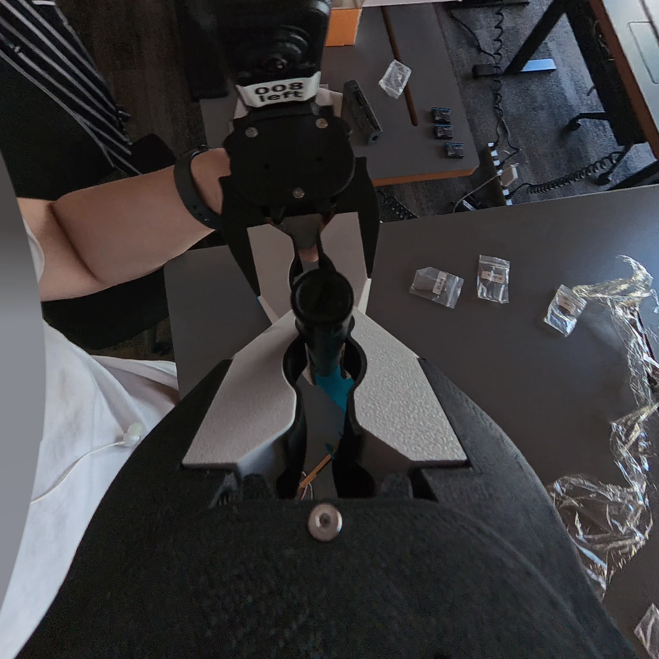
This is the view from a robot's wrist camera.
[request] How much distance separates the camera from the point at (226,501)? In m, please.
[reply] 0.061 m.
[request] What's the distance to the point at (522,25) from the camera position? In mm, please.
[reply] 1813 mm.
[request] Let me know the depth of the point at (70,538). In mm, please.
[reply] 182 mm.
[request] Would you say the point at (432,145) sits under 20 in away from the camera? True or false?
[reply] False.
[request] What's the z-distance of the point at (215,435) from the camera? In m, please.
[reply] 0.070 m.
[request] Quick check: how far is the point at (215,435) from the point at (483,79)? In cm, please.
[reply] 248.0 cm.
